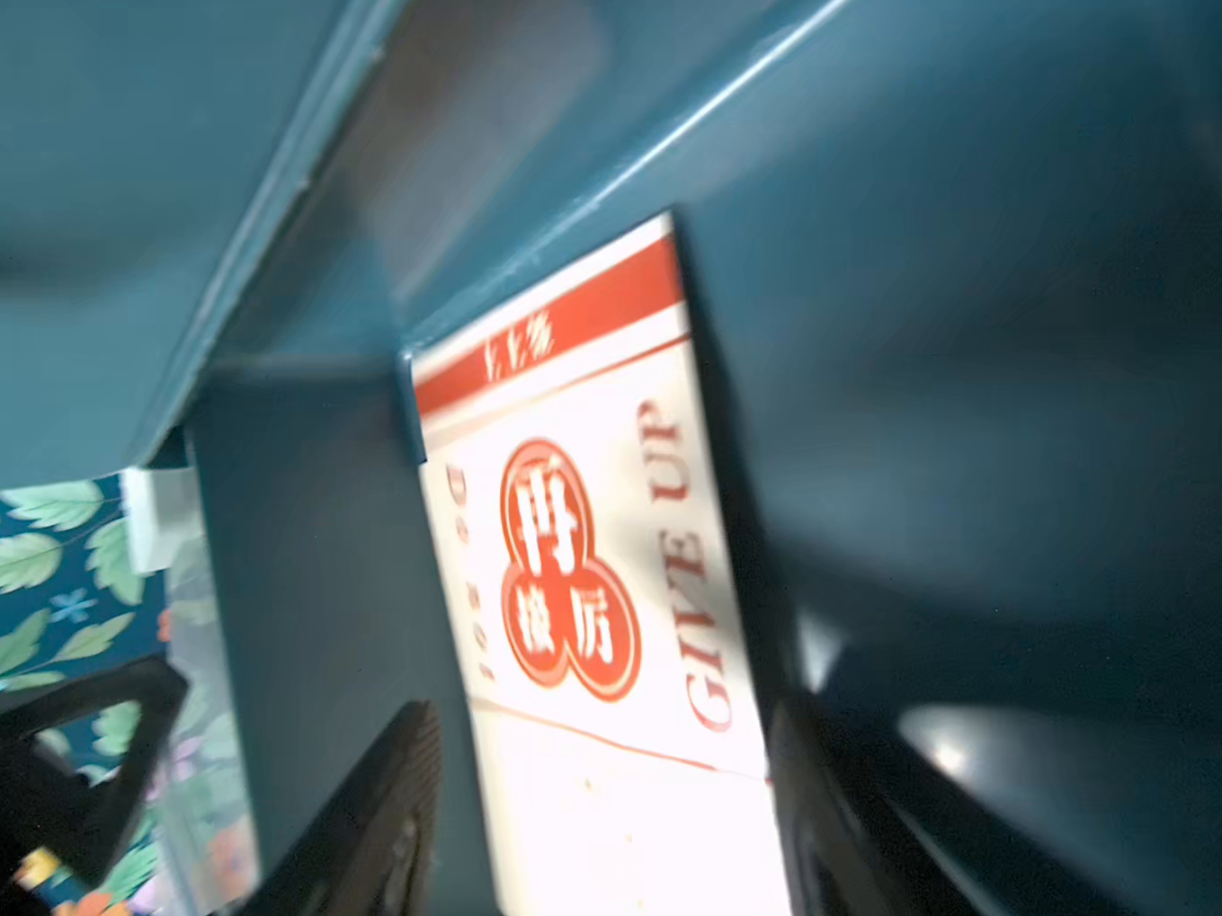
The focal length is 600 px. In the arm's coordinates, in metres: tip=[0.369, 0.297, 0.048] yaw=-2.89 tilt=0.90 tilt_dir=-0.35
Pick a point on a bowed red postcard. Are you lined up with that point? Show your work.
Bowed red postcard: at (568, 480)
Where the gripper would land if it went straight down: (677, 685)
Error right in the picture: about -0.025 m
Error up in the picture: about 0.033 m
Picture right, in the arm's axes = (cos(yaw), sin(yaw)) = (cos(-2.89), sin(-2.89)) = (-0.969, -0.249)
Picture up, in the arm's axes = (-sin(yaw), cos(yaw)) = (0.249, -0.969)
Move = error right * picture right + error up * picture up = -0.025 * (-0.969, -0.249) + 0.033 * (0.249, -0.969) = (0.032, -0.026) m
Goal = tip + move = (0.369, 0.297) + (0.032, -0.026) = (0.401, 0.271) m
Length of the move = sqrt(0.032^2 + (-0.026)^2) = 0.041 m
Lined up (within 0.02 m)? 0.041 >= 0.02, so no
